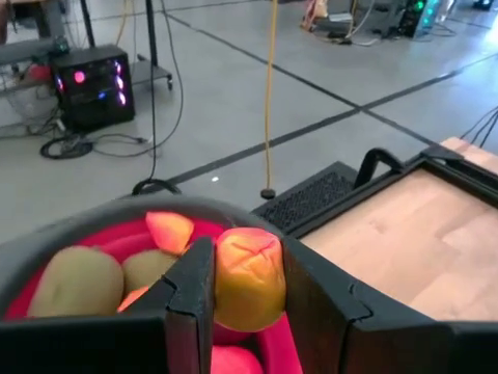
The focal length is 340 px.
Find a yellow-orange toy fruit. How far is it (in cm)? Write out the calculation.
Pixel: (250, 284)
Endpoints: (250, 228), (250, 331)
Apparent size = 331 - 228 = 103 px
Physical size ≈ 3.0 cm
Depth = focal length · physical size / apparent size = 340 · 3.0 / 103 = 9.9 cm
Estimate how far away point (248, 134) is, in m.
2.451
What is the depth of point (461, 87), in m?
3.229
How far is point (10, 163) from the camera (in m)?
2.105
